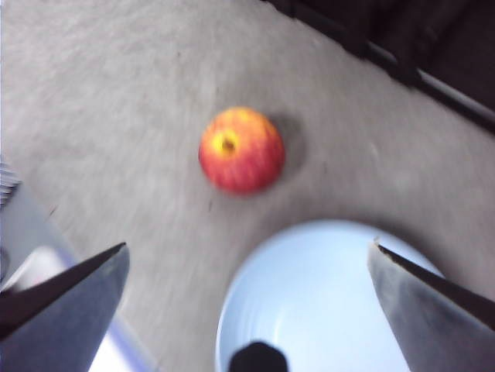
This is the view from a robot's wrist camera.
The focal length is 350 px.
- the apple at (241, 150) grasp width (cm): 7.7
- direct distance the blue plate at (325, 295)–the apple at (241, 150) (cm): 14.5
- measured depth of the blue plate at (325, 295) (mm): 304
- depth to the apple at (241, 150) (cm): 28.6
